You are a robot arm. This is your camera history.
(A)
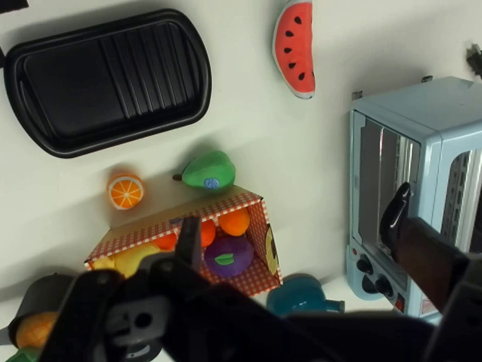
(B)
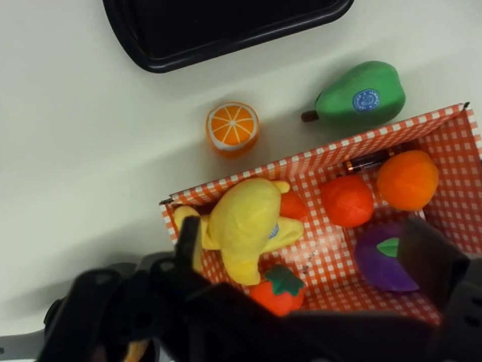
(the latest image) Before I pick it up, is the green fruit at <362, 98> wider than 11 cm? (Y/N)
N

